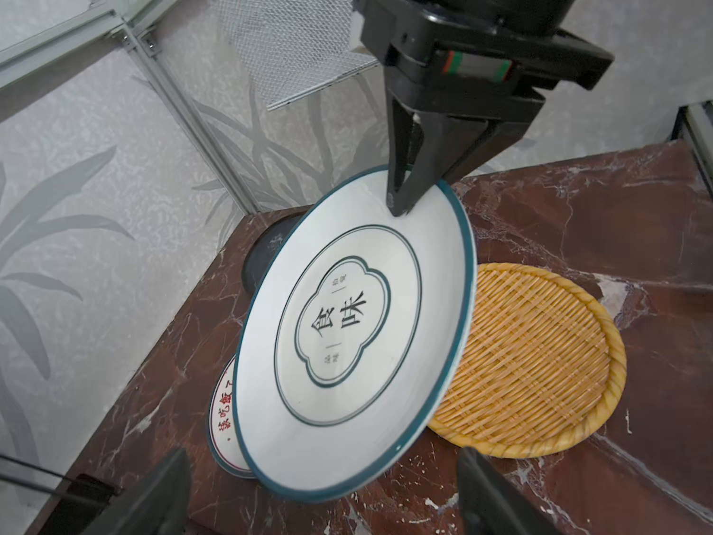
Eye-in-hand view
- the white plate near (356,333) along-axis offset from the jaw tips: 4 inches
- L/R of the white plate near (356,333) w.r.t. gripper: Right
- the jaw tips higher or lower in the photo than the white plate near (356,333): Lower
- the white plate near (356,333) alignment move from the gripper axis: Right 1 inch / down 1 inch
